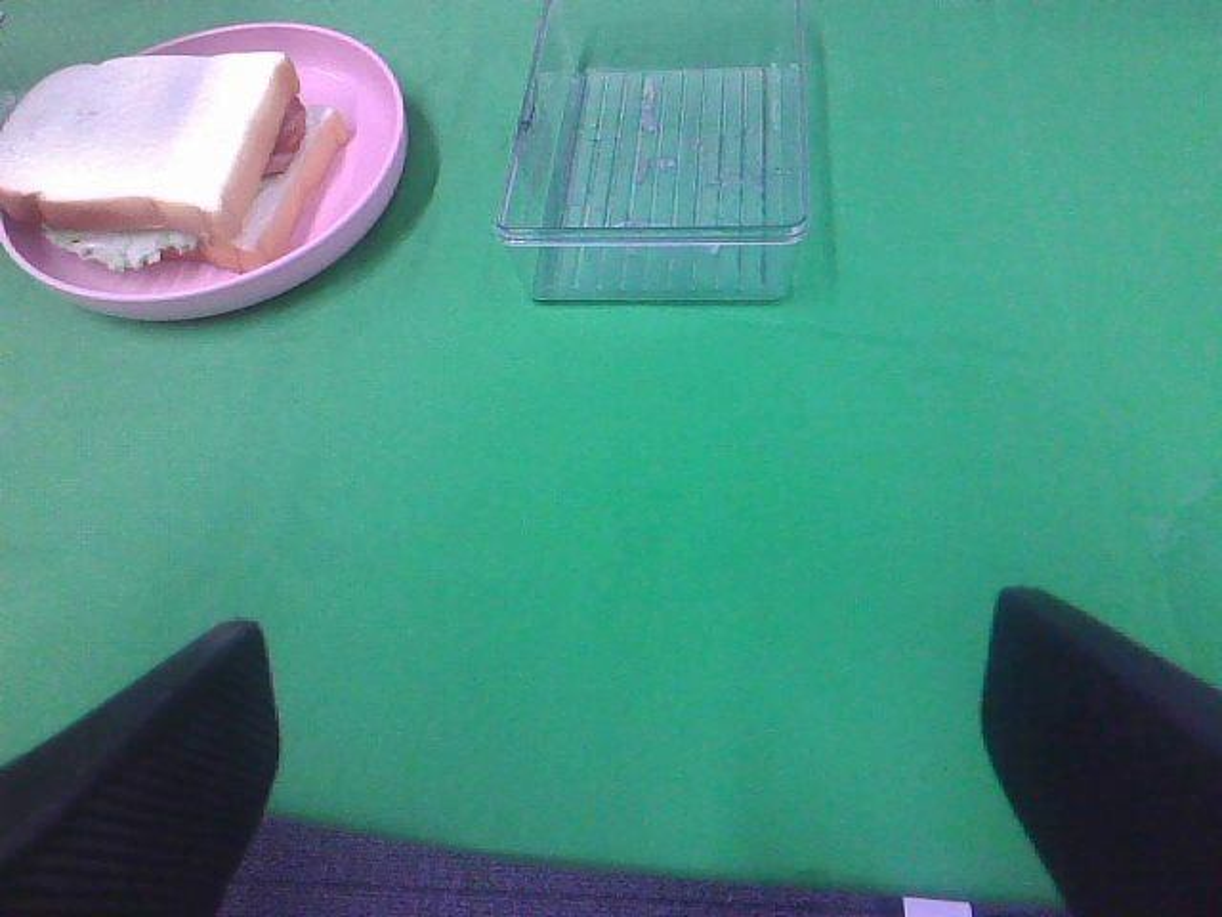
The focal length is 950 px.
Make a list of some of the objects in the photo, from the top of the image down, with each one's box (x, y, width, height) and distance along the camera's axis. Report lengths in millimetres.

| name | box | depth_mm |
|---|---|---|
| clear plastic container | [498, 0, 312, 300] | 484 |
| clear plastic container | [0, 8, 17, 118] | 570 |
| pink plate | [0, 23, 407, 298] | 527 |
| sandwich | [0, 52, 351, 219] | 463 |

